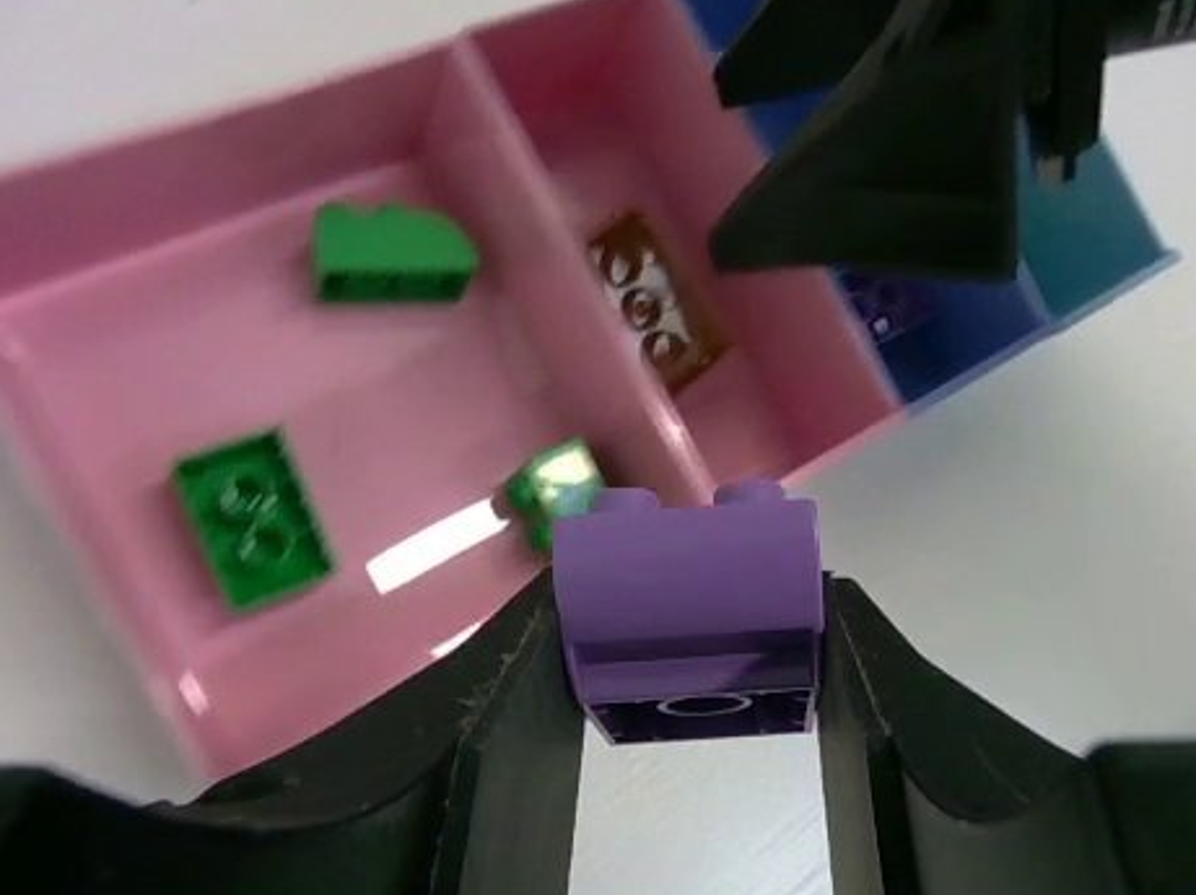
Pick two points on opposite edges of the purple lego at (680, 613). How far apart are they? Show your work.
Physical span: about 3.2 cm
Edges: (561, 620), (823, 605)
Apparent span = sqrt((823 - 561)^2 + (620 - 605)^2) = 262 px
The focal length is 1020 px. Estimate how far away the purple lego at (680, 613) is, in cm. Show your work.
Distance = focal length * physical span / apparent span = 1020 * 3.2 / 262 = 12.5 cm
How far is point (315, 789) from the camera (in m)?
0.07
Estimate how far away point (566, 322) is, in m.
0.32
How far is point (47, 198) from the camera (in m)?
0.26
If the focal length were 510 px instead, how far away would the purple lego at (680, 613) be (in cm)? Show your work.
Distance = focal length * physical span / apparent span = 510 * 3.2 / 262 = 6.2 cm
